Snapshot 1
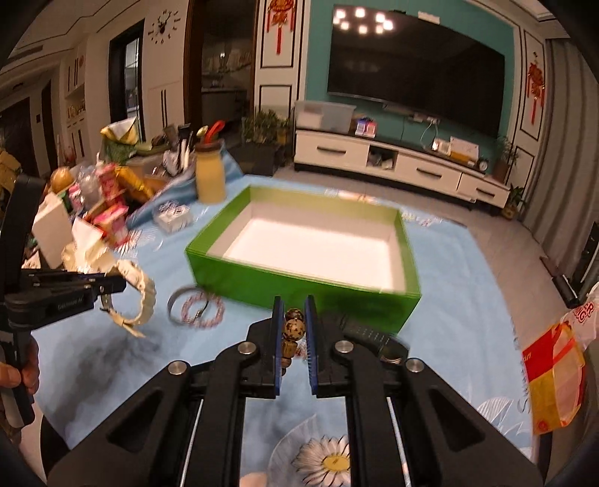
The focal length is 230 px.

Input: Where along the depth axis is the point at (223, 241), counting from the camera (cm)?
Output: 35.0 cm
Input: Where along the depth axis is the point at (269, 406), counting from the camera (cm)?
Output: 18.2 cm
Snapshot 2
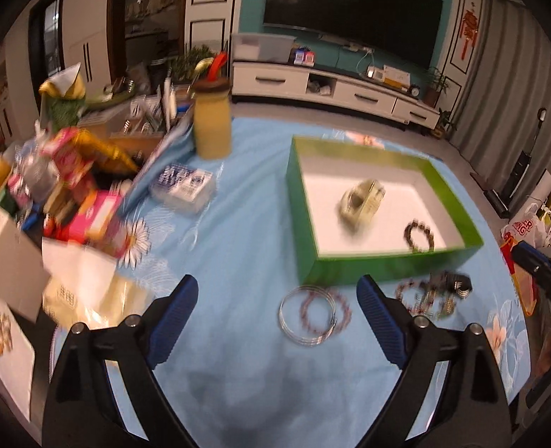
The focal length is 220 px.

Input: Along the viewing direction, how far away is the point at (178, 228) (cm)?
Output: 26.0 cm
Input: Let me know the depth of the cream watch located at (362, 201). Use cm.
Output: 26.8 cm
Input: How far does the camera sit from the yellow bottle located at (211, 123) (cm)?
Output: 31.4 cm
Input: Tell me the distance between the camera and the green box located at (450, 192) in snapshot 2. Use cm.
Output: 27.8 cm
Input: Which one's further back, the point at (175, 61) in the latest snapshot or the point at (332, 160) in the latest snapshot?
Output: the point at (175, 61) in the latest snapshot
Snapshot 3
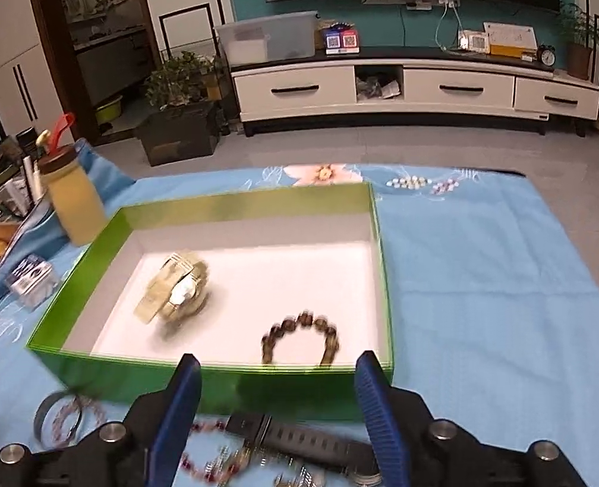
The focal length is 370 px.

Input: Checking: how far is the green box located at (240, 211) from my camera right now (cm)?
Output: 37.1 cm
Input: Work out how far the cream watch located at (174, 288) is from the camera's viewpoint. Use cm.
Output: 30.4 cm
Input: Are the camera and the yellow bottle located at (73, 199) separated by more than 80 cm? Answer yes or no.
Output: no
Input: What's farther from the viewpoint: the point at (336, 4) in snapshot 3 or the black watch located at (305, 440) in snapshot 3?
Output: the point at (336, 4) in snapshot 3
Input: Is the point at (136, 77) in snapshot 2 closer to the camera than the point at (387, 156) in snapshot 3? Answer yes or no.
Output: yes
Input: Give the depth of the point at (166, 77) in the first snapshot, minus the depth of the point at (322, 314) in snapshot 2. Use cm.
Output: 166.3 cm
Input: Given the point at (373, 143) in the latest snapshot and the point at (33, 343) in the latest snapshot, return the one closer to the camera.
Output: the point at (33, 343) in the latest snapshot
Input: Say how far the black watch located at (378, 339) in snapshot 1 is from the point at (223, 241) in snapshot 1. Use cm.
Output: 26.3 cm
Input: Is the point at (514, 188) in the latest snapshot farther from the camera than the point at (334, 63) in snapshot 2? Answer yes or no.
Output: no
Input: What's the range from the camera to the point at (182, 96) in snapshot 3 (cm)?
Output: 185.6 cm
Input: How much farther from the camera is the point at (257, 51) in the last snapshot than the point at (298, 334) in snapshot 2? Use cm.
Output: 141.7 cm
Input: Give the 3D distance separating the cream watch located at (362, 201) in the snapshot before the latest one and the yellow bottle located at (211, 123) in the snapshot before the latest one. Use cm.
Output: 25.8 cm
